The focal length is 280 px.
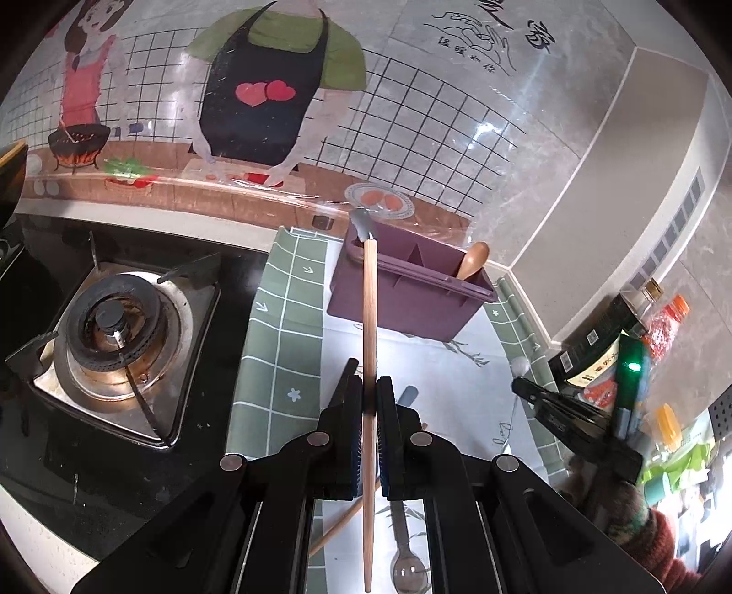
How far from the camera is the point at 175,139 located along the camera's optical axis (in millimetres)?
301

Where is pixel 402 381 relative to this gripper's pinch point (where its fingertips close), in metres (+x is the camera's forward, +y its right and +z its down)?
(0.189, 0.041, 0.049)

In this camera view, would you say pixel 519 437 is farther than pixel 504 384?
No

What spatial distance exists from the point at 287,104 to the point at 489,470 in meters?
0.430

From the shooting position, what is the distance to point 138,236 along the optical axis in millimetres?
302

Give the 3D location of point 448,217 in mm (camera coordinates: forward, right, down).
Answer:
(457, 141, -159)

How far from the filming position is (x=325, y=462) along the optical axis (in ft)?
0.238

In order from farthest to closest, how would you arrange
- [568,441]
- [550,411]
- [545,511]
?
[550,411] > [568,441] > [545,511]

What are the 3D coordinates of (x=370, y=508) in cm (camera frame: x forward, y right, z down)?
(12.3, 0.2, 10.7)

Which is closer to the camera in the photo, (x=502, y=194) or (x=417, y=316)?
(x=417, y=316)

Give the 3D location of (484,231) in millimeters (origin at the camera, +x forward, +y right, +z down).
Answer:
(481, 220, -145)

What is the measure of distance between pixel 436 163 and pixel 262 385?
38.7cm

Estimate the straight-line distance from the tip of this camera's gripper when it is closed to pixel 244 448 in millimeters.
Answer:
148

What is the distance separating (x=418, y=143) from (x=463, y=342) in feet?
1.006

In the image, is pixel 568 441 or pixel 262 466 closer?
pixel 262 466

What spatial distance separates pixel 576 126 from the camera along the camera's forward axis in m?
0.312

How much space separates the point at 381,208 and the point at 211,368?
346 millimetres

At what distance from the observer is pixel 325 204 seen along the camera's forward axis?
423 mm

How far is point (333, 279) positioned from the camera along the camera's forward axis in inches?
14.28

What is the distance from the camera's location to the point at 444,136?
1.156ft

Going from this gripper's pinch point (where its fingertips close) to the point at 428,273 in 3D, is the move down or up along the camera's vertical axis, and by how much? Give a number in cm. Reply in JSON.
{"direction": "up", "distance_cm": 7.3}

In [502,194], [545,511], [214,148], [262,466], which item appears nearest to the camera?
[545,511]

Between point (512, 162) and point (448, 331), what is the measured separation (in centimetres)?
30.6

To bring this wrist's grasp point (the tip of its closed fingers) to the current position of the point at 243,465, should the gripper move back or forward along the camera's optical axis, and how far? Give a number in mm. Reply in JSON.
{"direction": "back", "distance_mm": 67}

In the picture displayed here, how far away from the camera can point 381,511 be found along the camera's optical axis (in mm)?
204

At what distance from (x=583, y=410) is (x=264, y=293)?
15.03 inches

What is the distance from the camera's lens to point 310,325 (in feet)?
1.061
